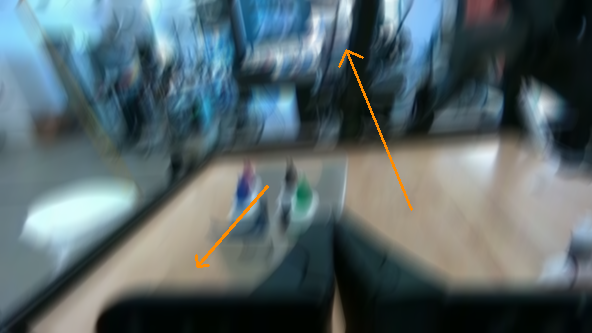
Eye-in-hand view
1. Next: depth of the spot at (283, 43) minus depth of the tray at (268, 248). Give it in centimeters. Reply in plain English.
The spot at (283, 43) is farther from the camera than the tray at (268, 248) by 113.0 cm.
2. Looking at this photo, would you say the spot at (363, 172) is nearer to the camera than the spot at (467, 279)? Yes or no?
No
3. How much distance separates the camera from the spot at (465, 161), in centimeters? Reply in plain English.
The scene depth at the spot at (465, 161) is 56.7 cm.
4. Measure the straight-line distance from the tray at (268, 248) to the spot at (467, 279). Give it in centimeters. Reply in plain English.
The distance separating the tray at (268, 248) and the spot at (467, 279) is roughly 20.4 cm.
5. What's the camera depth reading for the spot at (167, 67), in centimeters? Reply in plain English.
Seen from the camera, the spot at (167, 67) lies at a depth of 389.3 cm.
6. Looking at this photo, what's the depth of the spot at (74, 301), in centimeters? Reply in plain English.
The distance between the lens and the spot at (74, 301) is 34.9 cm.
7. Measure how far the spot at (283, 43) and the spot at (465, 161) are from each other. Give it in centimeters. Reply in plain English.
From the spot at (283, 43) to the spot at (465, 161) it is 110.6 cm.
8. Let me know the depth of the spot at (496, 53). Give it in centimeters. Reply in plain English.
From the viewpoint of this photo, the spot at (496, 53) is 22.6 cm away.
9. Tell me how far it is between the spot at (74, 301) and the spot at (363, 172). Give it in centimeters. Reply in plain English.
A string stretched from the spot at (74, 301) to the spot at (363, 172) would measure 48.0 cm.
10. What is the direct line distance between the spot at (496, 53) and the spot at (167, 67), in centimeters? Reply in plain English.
As the crow flies, the spot at (496, 53) to the spot at (167, 67) is 430.2 cm.
